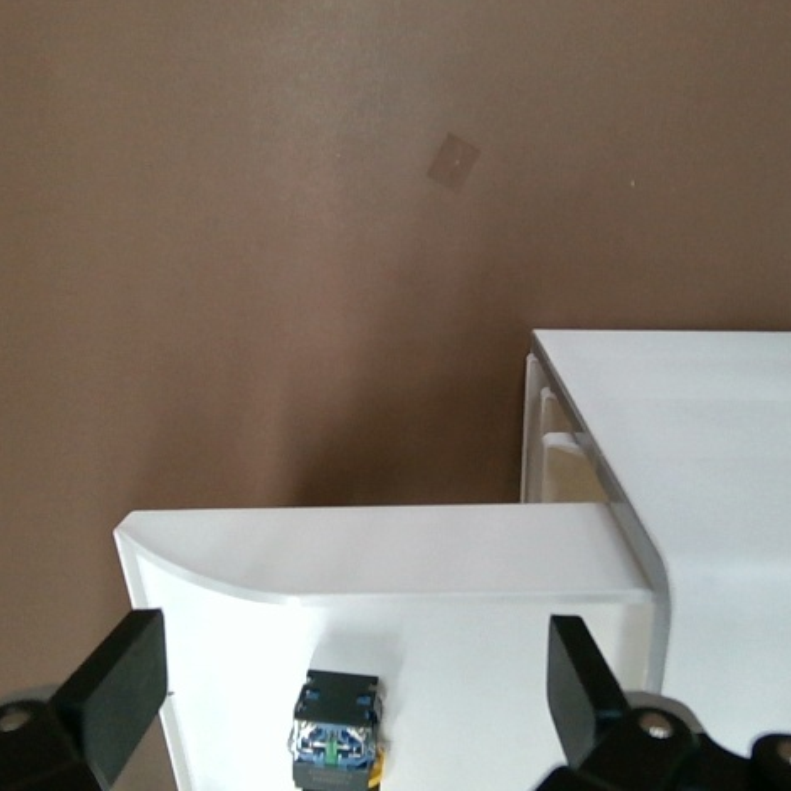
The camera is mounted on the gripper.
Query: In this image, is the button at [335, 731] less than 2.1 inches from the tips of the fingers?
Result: No
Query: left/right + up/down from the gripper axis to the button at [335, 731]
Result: Left by 0.7 inches / down by 3.7 inches
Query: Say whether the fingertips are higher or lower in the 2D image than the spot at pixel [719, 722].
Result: Higher
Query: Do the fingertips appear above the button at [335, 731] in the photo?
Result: Yes
